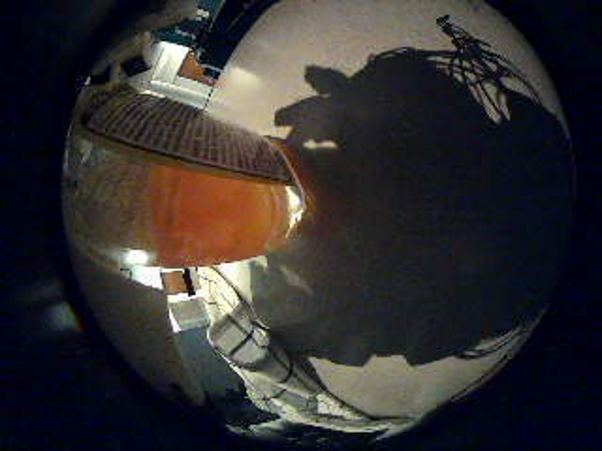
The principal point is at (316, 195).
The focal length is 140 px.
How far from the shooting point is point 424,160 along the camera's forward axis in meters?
0.041

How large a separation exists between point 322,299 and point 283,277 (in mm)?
29

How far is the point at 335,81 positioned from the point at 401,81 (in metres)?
0.034

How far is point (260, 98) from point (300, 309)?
0.164m

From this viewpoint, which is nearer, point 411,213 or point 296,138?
point 411,213

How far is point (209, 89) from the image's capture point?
3236 mm

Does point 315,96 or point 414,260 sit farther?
point 315,96

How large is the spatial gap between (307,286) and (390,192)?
0.063 metres

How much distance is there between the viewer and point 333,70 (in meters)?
0.065

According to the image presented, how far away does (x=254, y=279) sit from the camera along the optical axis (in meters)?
0.096

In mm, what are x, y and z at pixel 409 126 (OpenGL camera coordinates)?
(33, 23, -44)

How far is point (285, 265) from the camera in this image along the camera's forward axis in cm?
7.6

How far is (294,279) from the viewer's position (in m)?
0.071

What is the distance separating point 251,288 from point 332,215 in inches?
4.27

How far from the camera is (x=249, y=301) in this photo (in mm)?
104

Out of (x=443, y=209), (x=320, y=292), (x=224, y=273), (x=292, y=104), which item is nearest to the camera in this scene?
(x=443, y=209)

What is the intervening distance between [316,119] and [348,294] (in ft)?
0.281

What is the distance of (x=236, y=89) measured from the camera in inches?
6.26

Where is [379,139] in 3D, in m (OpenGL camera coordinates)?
(0.023, 0.019, -0.051)

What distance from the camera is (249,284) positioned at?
10.1 centimetres

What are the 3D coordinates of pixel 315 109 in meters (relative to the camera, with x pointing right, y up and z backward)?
(-0.003, 0.043, -0.070)

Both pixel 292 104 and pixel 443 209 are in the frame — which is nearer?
pixel 443 209

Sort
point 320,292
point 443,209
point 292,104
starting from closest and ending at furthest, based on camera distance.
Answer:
point 443,209 → point 320,292 → point 292,104
